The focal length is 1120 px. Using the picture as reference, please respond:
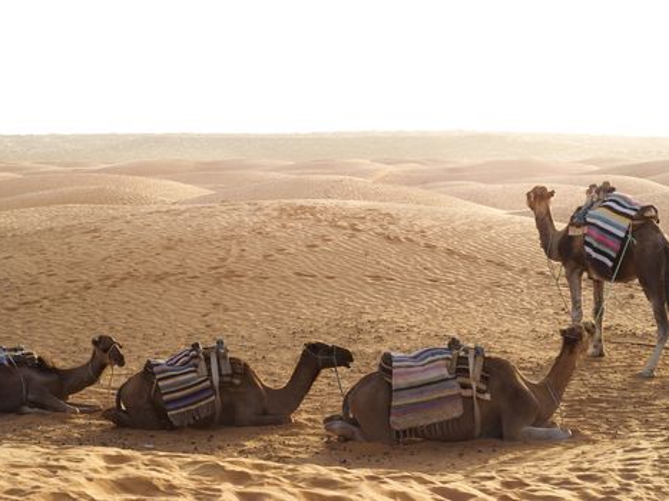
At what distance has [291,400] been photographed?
10458 mm

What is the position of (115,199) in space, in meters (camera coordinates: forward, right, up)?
(37.91, -7.40, 1.72)

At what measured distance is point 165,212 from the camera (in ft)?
77.5

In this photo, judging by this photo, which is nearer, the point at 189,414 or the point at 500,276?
the point at 189,414

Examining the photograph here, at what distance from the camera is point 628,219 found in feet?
41.7

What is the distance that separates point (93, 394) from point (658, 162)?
180 ft

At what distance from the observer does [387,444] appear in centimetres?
954

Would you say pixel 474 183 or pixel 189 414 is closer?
pixel 189 414

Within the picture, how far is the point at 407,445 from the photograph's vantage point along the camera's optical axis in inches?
378

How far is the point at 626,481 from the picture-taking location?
8.06 meters

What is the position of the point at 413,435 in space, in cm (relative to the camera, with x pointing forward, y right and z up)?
(951, 67, -157)

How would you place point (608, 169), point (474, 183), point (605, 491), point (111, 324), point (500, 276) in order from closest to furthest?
point (605, 491) → point (111, 324) → point (500, 276) → point (474, 183) → point (608, 169)

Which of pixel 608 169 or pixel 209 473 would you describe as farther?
pixel 608 169

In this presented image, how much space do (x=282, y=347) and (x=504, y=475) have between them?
684 centimetres

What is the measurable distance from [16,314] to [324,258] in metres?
5.39

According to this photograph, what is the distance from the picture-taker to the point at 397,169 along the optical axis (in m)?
69.6

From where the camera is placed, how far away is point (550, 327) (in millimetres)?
16136

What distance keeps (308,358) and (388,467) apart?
1.87 meters

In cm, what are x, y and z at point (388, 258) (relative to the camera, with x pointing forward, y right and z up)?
(1970, 95, -14)

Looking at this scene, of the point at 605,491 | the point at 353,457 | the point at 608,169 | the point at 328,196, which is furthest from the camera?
the point at 608,169

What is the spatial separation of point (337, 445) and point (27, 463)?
2.78m

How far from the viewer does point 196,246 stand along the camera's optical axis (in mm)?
20152

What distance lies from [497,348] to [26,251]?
9946 millimetres
